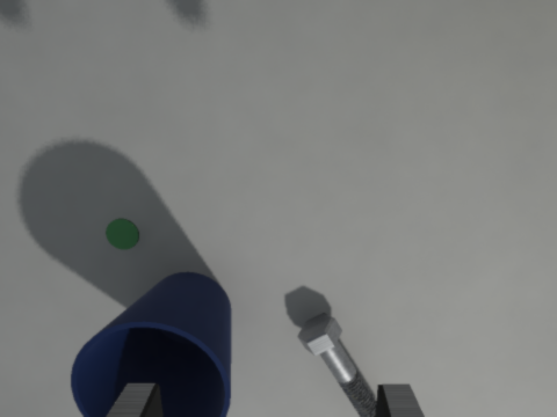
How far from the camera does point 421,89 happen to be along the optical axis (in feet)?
0.784

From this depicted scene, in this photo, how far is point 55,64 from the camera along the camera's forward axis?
246 millimetres

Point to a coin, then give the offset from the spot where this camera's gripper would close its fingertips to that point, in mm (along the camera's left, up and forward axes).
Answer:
(122, 234), offset (98, 49, 131)

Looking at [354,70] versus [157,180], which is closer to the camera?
[354,70]

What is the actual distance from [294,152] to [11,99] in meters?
0.171

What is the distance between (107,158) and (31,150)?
4.6cm

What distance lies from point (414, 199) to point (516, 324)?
4.74 inches

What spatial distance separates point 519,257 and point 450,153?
87mm

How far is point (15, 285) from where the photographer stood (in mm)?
291

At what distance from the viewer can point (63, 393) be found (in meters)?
0.317

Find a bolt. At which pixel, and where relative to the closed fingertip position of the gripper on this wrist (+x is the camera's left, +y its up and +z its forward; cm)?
(326, 344), offset (-3.4, -2.2, 12.2)

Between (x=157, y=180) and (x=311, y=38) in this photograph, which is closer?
(x=311, y=38)

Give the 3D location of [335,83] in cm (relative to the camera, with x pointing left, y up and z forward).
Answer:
(-3.4, 7.3, 24.1)

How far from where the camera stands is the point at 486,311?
0.280 metres

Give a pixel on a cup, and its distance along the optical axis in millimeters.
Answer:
(163, 351), 282 millimeters

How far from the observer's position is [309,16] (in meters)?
0.231

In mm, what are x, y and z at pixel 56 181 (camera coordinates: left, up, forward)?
(140, 17, 267)

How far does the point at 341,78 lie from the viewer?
0.786 ft

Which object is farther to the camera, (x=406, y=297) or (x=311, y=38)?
(x=406, y=297)

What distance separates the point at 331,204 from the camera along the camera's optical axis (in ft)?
0.862
